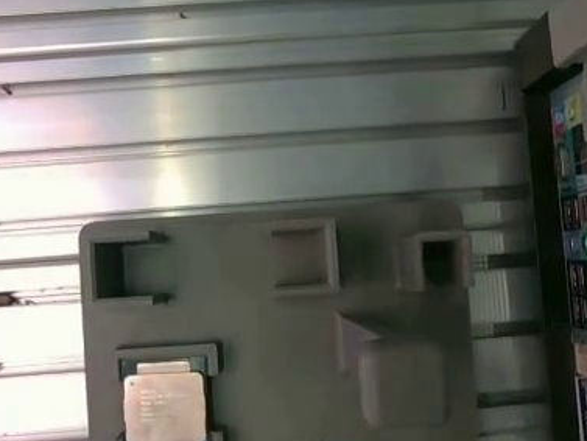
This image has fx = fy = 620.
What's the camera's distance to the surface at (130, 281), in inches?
about 13.6 in
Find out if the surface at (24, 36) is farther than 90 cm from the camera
no
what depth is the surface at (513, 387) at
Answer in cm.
about 35.3 cm
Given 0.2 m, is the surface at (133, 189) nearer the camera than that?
no
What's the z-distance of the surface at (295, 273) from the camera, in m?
about 0.347 m
